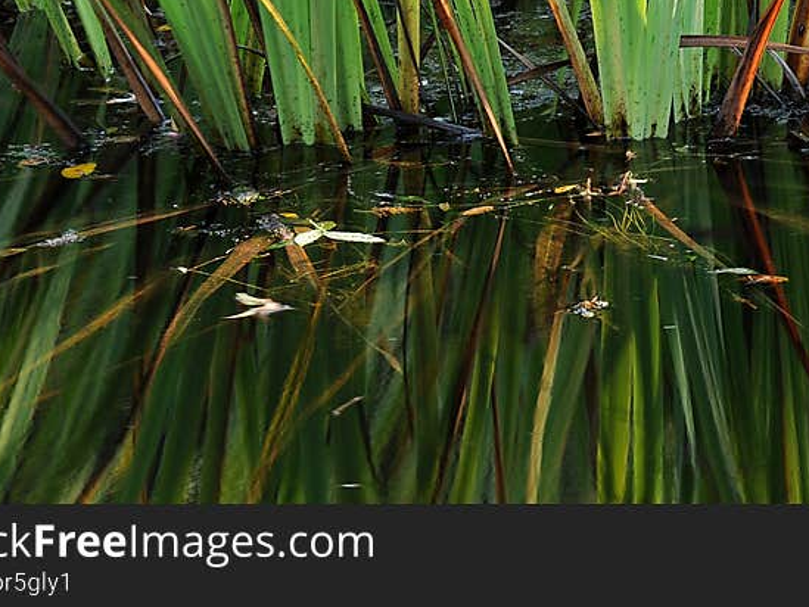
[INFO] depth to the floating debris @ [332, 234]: 1.66 m
